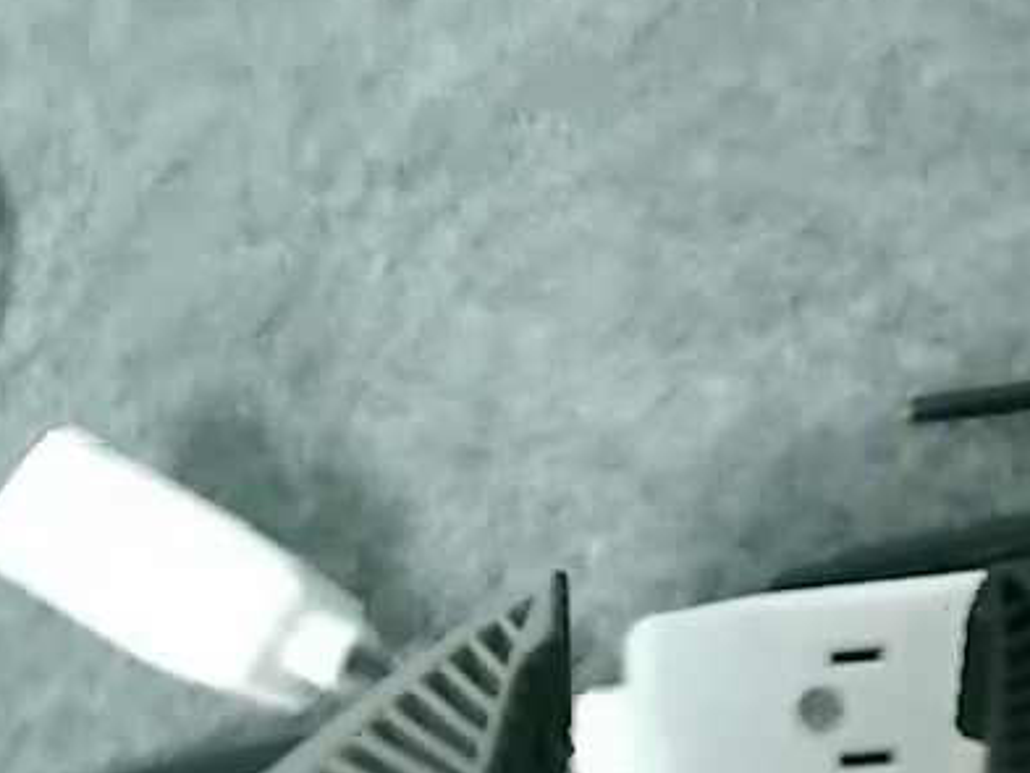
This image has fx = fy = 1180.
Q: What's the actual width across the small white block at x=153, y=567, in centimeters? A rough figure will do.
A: Approximately 2 cm.
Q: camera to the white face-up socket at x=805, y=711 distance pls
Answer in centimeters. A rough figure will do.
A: Estimated at 14 cm.
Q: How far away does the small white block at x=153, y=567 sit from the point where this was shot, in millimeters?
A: Estimated at 162 mm.
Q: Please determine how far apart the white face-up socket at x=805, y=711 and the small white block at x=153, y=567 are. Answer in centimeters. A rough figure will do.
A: I'd say 9 cm.
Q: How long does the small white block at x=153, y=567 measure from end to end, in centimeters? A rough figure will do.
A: About 6 cm.
